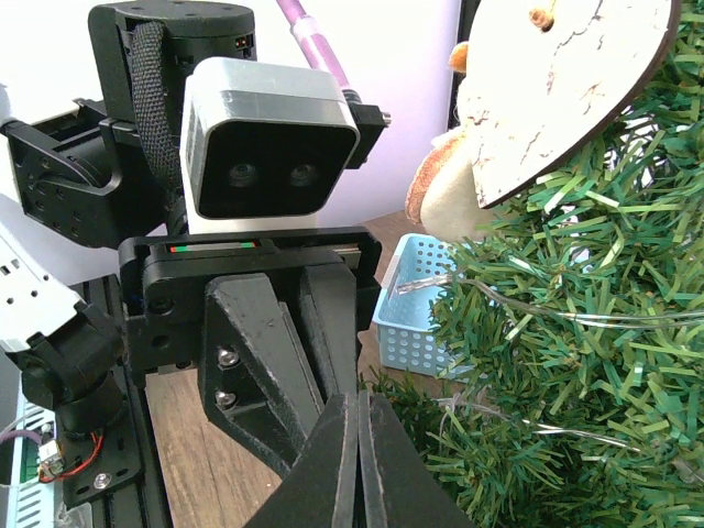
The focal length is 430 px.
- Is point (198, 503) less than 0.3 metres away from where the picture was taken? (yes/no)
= no
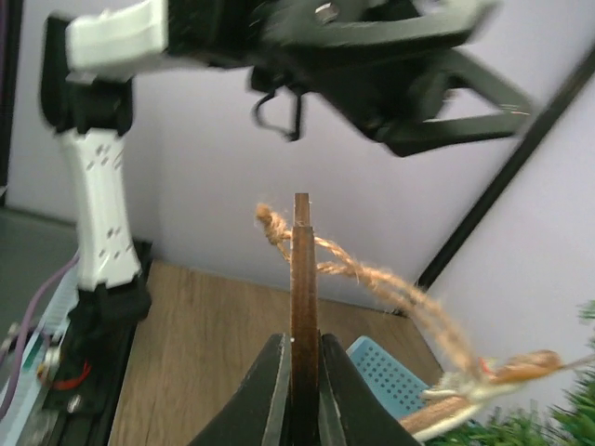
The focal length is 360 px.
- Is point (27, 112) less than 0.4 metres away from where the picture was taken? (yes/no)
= no
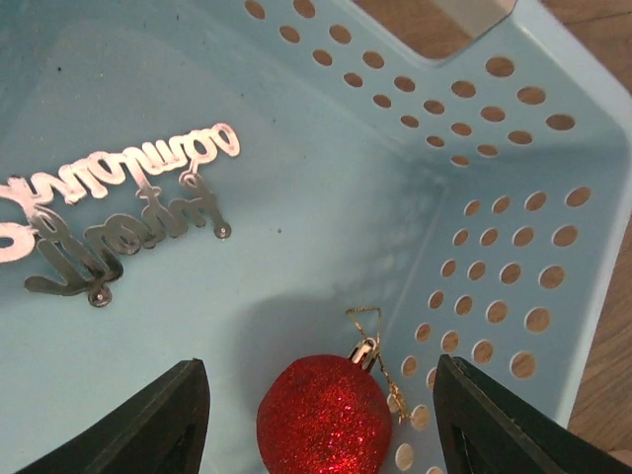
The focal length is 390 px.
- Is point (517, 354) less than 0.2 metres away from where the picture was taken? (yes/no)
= yes
